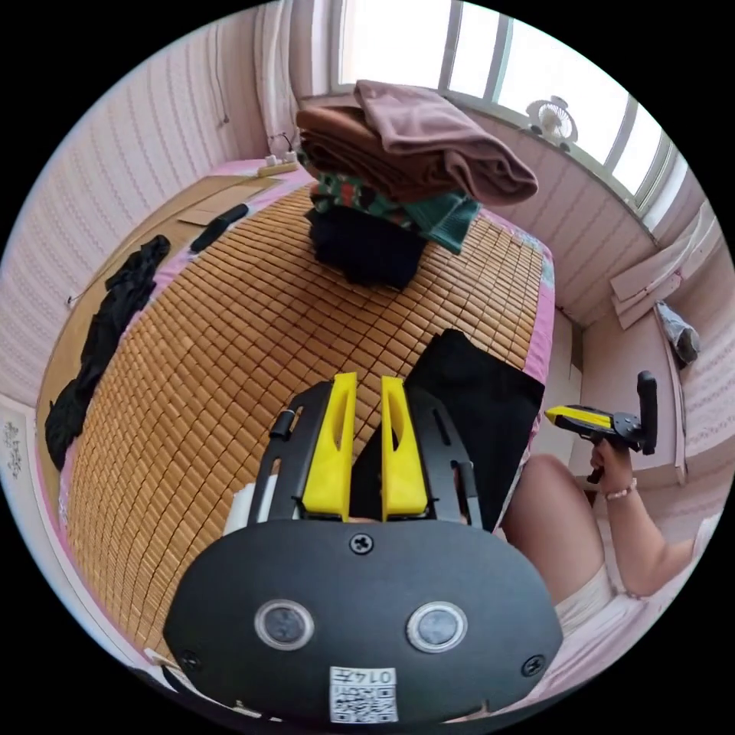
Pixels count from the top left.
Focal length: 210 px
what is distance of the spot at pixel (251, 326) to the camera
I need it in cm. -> 35.8 cm from the camera.
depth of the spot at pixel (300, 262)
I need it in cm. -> About 42.3 cm from the camera.
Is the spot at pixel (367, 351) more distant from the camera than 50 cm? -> no
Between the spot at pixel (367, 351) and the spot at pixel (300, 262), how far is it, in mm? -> Looks like 270 mm.
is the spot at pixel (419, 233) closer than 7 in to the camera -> no
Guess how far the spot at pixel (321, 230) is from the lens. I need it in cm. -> Close to 39.1 cm.
